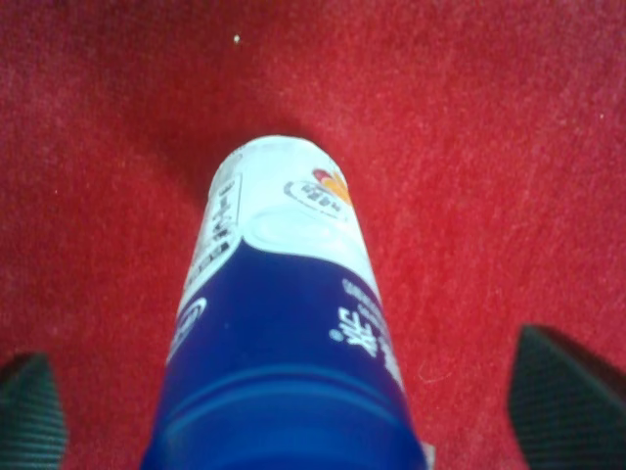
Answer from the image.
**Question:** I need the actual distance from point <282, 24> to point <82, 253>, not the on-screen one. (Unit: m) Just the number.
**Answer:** 0.120

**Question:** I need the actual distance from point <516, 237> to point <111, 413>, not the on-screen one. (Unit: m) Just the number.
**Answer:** 0.197

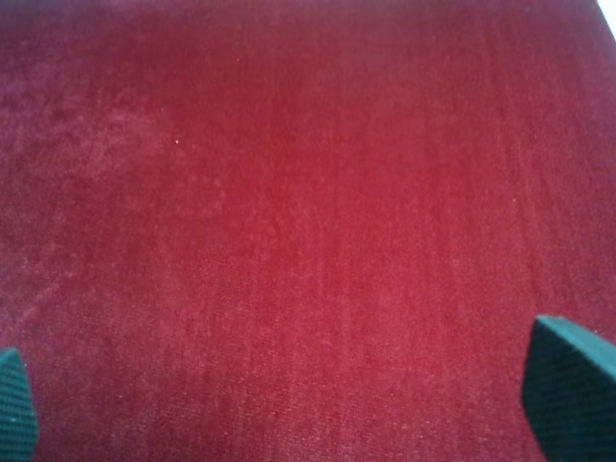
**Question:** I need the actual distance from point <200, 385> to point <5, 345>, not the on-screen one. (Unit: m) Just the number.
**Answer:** 0.135

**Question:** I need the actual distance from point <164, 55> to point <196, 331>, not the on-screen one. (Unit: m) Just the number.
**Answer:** 0.288

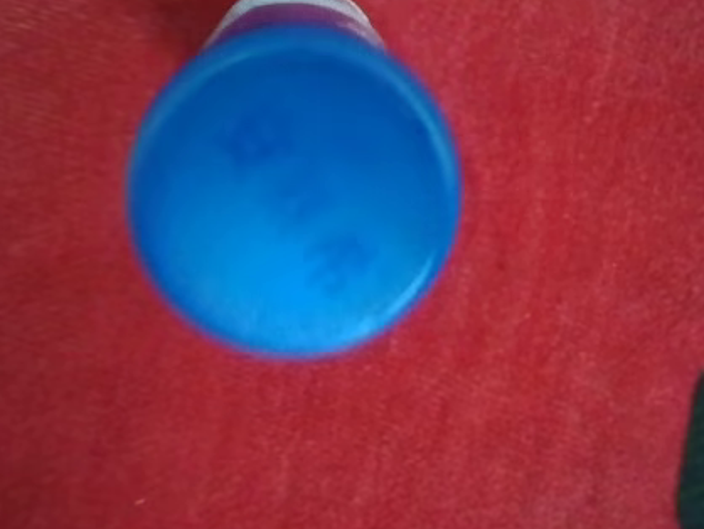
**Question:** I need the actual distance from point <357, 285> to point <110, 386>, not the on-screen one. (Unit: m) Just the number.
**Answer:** 0.218

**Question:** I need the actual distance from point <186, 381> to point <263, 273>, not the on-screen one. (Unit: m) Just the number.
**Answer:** 0.207

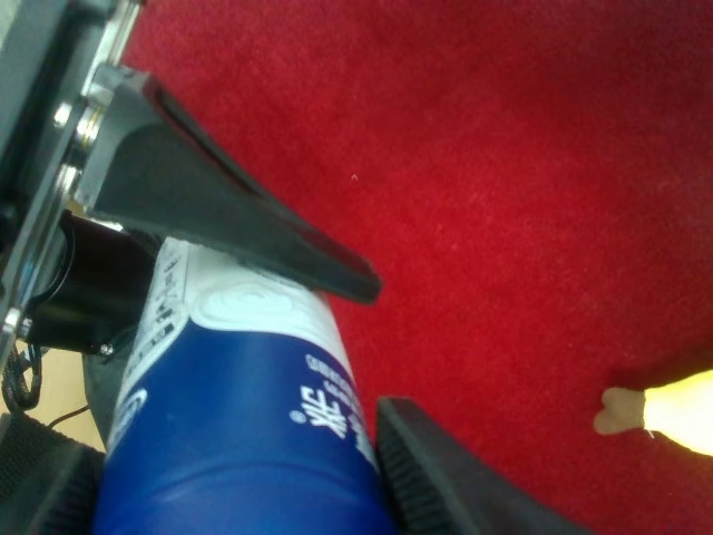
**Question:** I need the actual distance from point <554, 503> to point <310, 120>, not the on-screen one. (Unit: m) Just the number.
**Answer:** 0.359

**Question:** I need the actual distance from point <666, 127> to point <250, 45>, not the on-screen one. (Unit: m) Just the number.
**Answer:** 0.389

